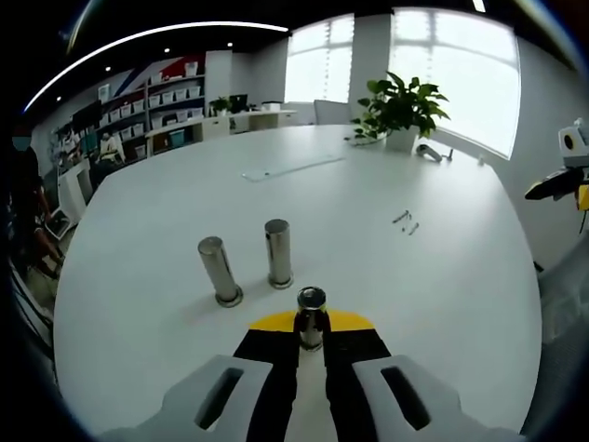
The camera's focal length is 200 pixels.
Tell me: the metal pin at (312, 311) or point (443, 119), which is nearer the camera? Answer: The metal pin at (312, 311)
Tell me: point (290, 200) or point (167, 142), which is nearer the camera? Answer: Point (290, 200)
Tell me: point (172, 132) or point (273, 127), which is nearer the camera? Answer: Point (273, 127)
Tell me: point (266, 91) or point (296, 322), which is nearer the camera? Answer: Point (296, 322)
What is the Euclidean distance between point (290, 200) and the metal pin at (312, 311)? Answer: 24 cm
